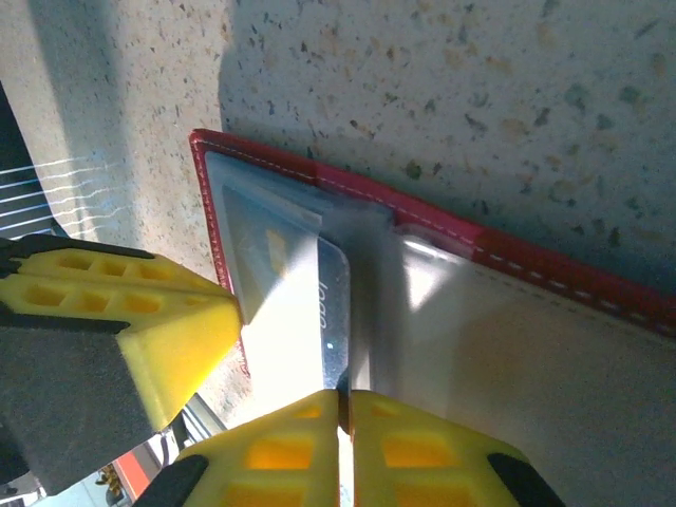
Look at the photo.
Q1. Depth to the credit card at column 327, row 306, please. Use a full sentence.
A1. The credit card at column 327, row 306 appears at a camera distance of 9 cm.

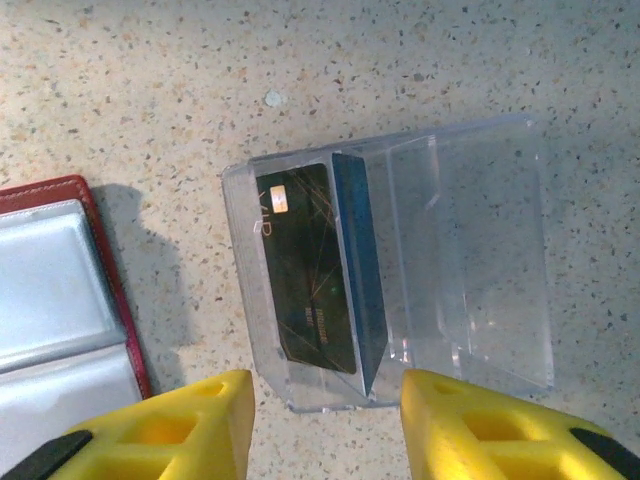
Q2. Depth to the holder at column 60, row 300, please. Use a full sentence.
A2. The holder at column 60, row 300 appears at a camera distance of 18 cm.

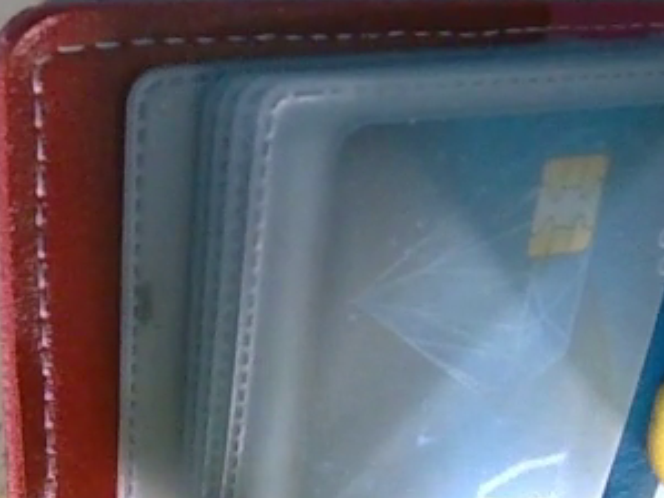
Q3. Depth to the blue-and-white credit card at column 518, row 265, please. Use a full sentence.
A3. The blue-and-white credit card at column 518, row 265 appears at a camera distance of 10 cm.

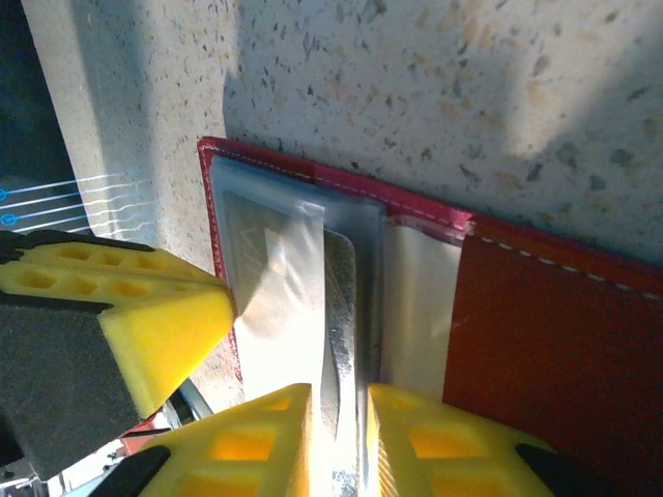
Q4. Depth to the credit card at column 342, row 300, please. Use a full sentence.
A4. The credit card at column 342, row 300 appears at a camera distance of 9 cm.

